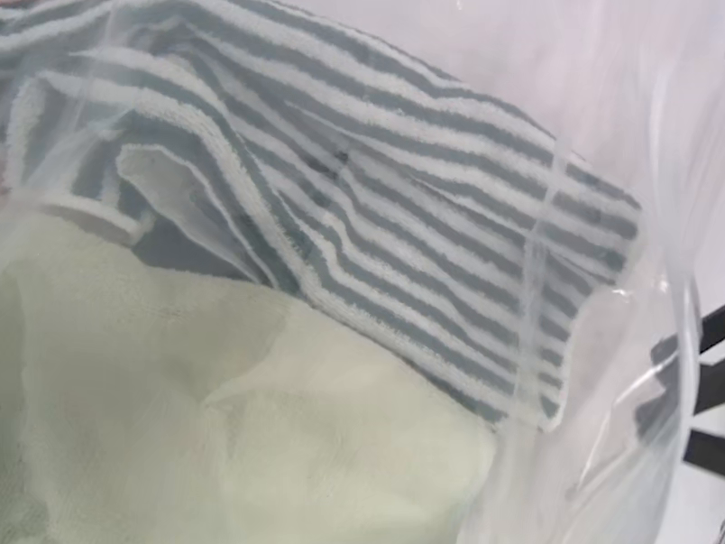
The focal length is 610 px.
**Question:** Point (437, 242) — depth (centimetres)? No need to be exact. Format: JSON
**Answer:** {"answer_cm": 32}

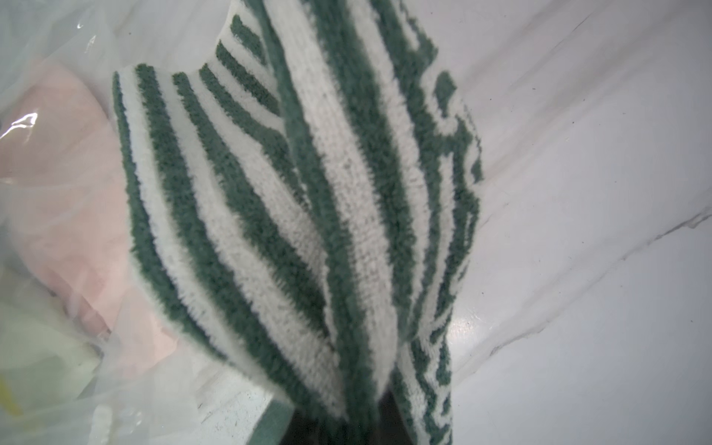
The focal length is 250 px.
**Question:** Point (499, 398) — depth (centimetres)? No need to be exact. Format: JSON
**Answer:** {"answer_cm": 23}

